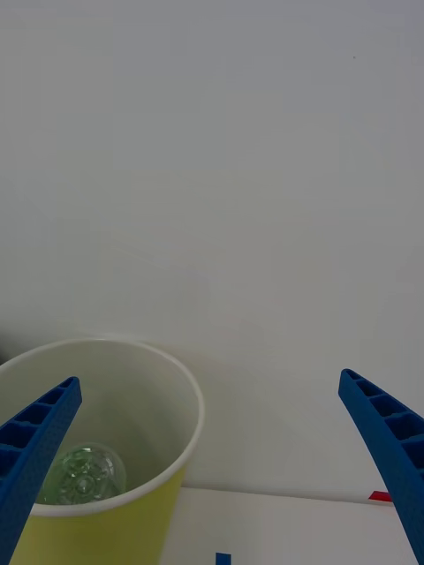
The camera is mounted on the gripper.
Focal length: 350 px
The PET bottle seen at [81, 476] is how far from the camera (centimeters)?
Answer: 41.8
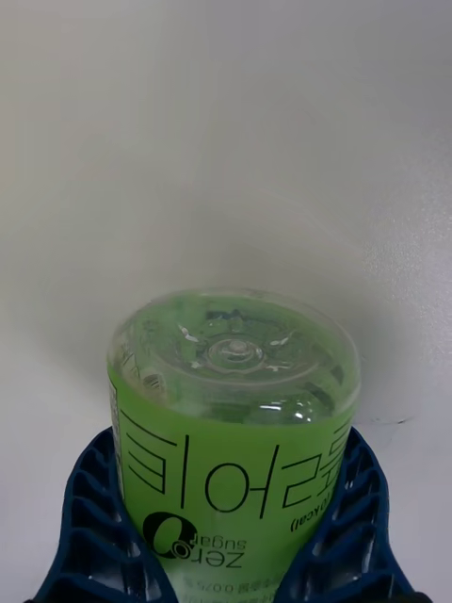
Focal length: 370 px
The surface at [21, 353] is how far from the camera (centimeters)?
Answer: 16.8
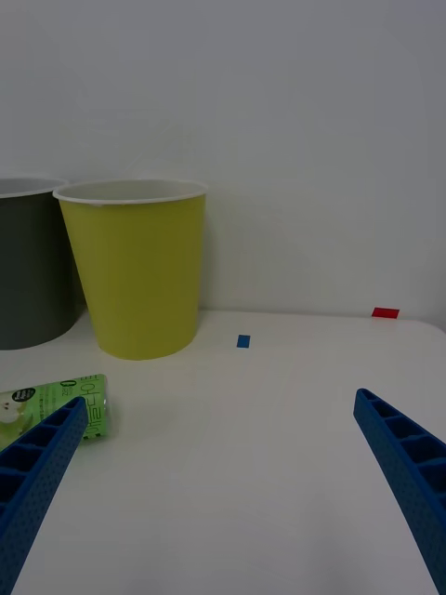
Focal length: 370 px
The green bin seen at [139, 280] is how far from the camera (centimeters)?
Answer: 46.3
